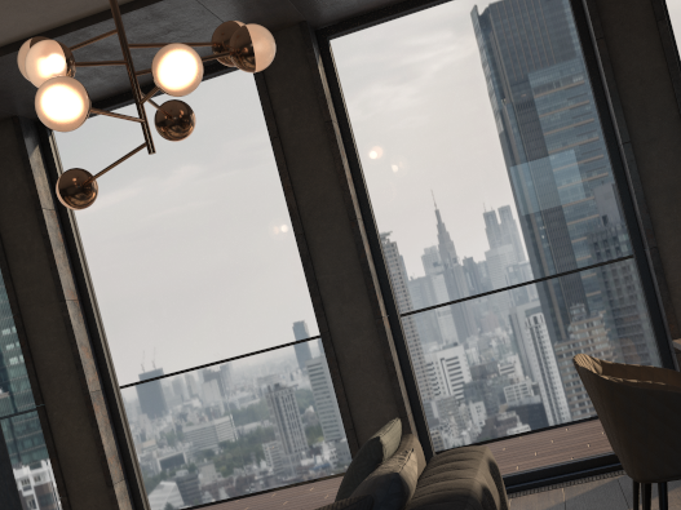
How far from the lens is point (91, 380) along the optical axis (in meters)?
7.12

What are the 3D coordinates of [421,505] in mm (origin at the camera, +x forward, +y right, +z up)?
(3553, 256, -787)

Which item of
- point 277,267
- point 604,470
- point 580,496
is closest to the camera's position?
point 580,496

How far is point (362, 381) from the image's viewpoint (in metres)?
6.79

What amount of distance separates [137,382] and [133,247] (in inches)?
34.6

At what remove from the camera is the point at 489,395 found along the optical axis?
693cm

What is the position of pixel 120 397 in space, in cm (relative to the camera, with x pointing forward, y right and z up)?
(732, -143, -92)

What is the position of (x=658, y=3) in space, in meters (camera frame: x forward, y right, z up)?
(6.54, 1.73, 1.36)

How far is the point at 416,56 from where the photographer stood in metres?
7.05

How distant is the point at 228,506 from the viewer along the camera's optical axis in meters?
7.18

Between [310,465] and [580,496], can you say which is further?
[310,465]

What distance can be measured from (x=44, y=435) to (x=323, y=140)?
2.56 meters

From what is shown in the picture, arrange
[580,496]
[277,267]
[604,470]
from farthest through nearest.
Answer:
[277,267] > [604,470] > [580,496]

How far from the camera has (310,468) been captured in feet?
23.3

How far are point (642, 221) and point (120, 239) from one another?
320cm

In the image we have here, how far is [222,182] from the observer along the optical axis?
23.7 ft

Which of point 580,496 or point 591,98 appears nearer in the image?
point 580,496

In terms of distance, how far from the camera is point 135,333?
24.0 feet

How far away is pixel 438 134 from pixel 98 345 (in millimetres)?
2532

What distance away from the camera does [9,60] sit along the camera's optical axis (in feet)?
19.8

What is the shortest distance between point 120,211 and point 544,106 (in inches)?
107

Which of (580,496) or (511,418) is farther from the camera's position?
(511,418)

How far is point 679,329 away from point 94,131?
3786 mm
